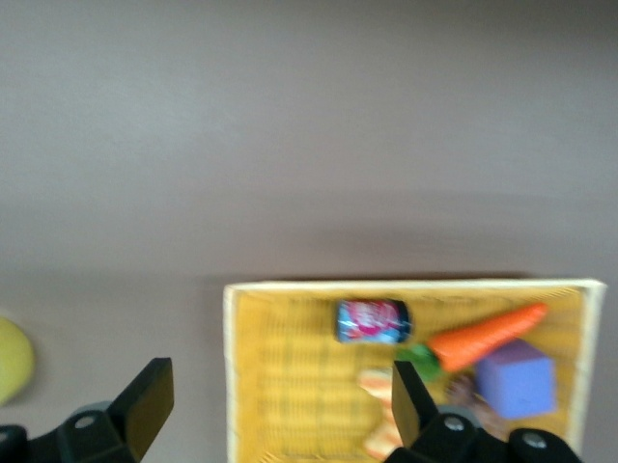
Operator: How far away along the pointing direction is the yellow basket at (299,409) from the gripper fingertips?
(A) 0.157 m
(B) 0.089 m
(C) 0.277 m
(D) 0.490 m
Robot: C
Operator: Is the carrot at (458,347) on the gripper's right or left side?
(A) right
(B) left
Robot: A
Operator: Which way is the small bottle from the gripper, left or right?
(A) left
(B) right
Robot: B
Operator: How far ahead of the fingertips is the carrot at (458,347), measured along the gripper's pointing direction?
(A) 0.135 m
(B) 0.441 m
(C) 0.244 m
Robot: C
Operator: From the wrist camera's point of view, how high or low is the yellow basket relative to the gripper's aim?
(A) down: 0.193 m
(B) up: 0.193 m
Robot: A
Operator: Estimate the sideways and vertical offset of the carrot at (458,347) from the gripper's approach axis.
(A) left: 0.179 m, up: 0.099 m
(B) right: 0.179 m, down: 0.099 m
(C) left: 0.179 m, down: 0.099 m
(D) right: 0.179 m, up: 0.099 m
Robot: B
